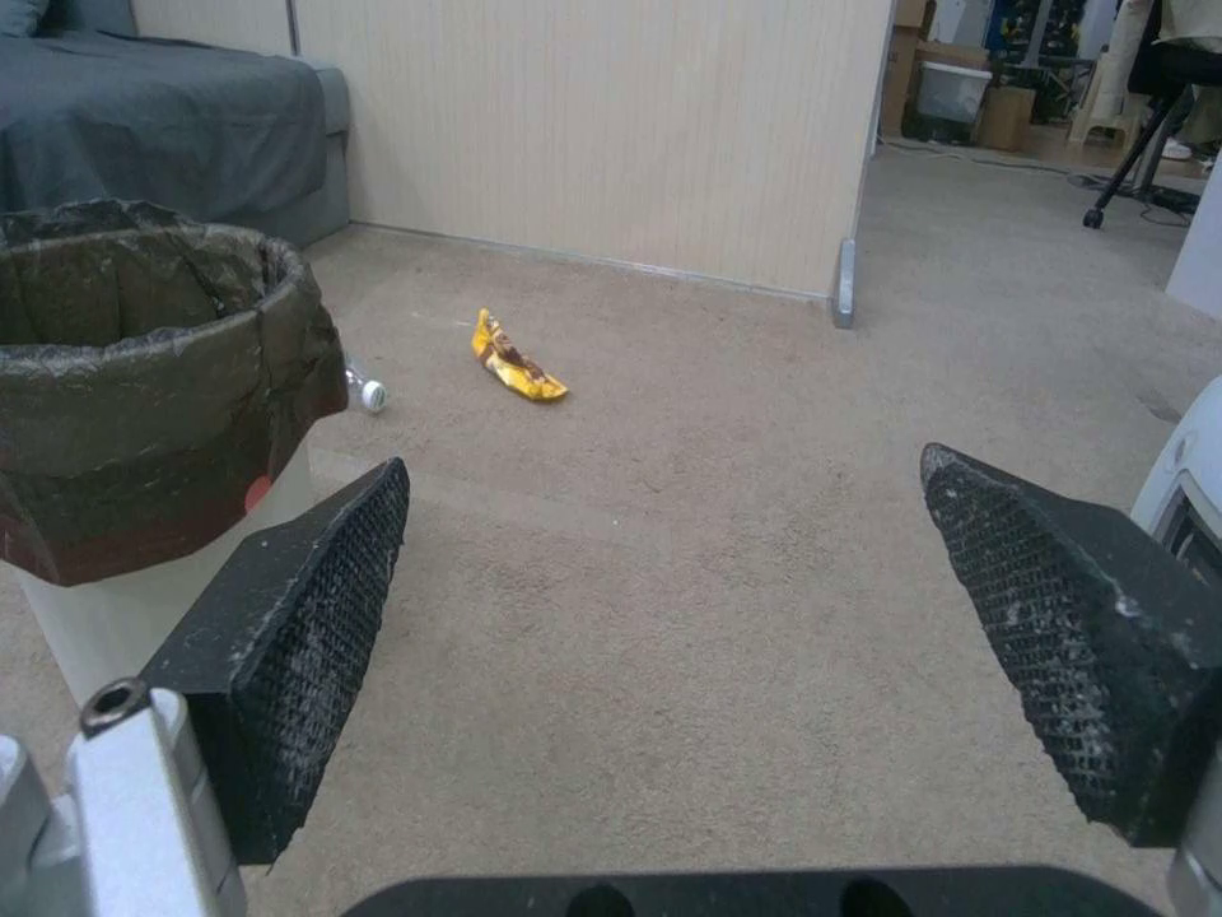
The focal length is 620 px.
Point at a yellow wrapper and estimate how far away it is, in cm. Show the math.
Pixel: (498, 354)
Endpoints: (476, 328), (548, 400)
Size in pixels = √((548 − 476)² + (400 − 328)²) = 102 px
Physical size ≈ 17.5 cm
Depth = focal length × physical size ÷ size in pixels = 620 × 17.5 ÷ 102 = 106.4 cm
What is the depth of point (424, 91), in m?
1.466
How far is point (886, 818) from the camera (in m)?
0.514
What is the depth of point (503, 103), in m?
1.432
